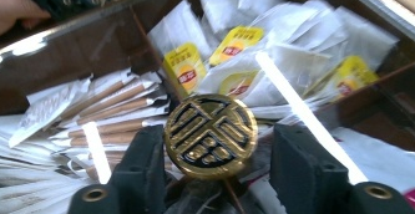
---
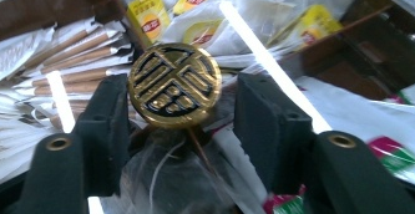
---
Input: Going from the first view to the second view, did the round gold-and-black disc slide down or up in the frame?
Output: up
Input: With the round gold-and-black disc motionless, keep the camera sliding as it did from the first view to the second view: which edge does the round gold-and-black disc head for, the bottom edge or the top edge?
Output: the top edge
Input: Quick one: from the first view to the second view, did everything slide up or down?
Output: up
